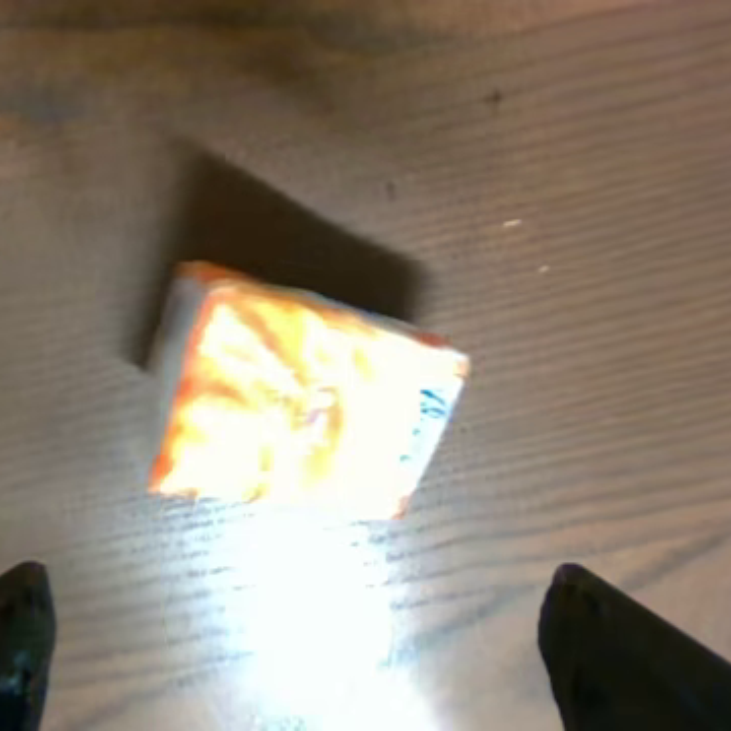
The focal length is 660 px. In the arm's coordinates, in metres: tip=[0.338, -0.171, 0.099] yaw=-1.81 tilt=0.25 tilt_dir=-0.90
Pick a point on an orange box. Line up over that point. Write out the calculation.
Orange box: at (311, 388)
Spot straight below the gripper: (246, 424)
Error right in the picture ≈ 0.016 m
Error up in the picture ≈ 0.009 m
Picture right, in the arm's axes = (cos(yaw), sin(yaw)) = (cos(-1.81), sin(-1.81)) = (-0.237, -0.972)
Picture up, in the arm's axes = (-sin(yaw), cos(yaw)) = (0.972, -0.237)
Move = error right · picture right + error up · picture up = 0.016 · (-0.237, -0.972) + 0.009 · (0.972, -0.237) = (0.005, -0.018) m
New position = tip + move = (0.338, -0.171) + (0.005, -0.018) = (0.343, -0.189) m
Length of the move = √(0.005² + (-0.018)²) = 0.019 m
Already lined up (within 0.02 m)? 0.019 < 0.02, so yes
